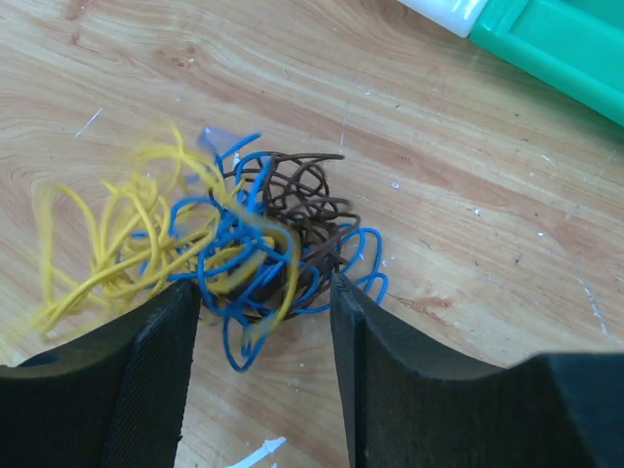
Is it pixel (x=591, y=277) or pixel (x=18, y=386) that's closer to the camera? Pixel (x=18, y=386).
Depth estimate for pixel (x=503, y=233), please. 200mm.
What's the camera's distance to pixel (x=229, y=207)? 163mm.
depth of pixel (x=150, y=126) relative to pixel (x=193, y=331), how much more 98mm.
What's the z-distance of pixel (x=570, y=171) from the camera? 210mm.
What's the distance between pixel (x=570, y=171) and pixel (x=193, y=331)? 191mm.
